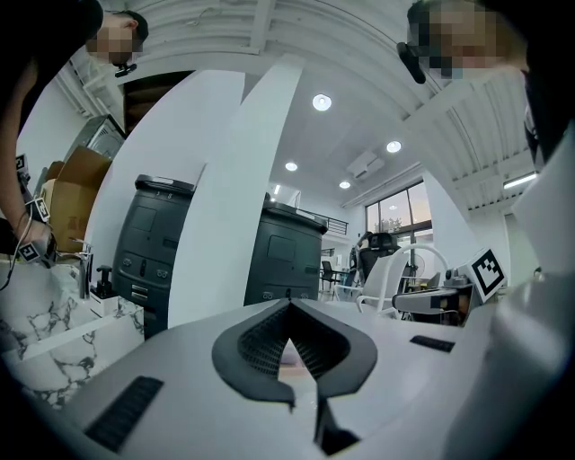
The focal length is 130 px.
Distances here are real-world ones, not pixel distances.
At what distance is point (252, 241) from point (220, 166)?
259 mm

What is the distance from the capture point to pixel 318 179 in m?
6.531

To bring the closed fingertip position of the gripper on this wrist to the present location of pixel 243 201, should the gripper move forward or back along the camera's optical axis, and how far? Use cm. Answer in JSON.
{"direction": "forward", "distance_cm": 27.3}

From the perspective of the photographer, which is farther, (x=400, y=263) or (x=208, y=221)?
(x=400, y=263)

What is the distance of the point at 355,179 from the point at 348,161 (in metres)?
1.151

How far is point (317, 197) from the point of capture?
726.3 centimetres

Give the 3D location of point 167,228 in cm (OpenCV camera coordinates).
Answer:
(-63.5, -1.9, 58.4)

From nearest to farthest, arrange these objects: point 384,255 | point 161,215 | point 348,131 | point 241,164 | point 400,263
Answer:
1. point 241,164
2. point 161,215
3. point 400,263
4. point 384,255
5. point 348,131

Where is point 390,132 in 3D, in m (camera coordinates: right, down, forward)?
(3.700, -3.577, 3.488)

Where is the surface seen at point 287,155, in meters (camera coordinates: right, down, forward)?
(0.003, -3.412, 5.572)

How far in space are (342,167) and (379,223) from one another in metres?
3.507

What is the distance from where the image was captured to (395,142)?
3722 mm

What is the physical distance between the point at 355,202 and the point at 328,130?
427.0cm

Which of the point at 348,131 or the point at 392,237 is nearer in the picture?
the point at 392,237

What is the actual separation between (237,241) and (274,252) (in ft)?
1.183

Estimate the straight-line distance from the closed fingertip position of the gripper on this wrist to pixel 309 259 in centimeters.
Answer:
71.7

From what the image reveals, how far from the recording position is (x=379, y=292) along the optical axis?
0.865m

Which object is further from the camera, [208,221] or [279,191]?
[279,191]

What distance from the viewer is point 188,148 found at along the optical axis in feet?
2.416

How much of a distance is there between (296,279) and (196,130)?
1277mm

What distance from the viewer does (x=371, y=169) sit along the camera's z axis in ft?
16.808

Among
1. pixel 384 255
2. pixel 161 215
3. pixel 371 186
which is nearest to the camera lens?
pixel 161 215

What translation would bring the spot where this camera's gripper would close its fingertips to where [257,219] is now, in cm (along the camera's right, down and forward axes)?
(-9.4, -9.0, 27.5)

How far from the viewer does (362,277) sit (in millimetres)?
1443

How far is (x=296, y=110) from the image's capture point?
366.6cm

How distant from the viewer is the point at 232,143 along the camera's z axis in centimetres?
40.5

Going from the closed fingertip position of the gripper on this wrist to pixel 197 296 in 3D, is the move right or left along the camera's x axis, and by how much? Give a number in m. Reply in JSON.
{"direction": "left", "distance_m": 0.246}
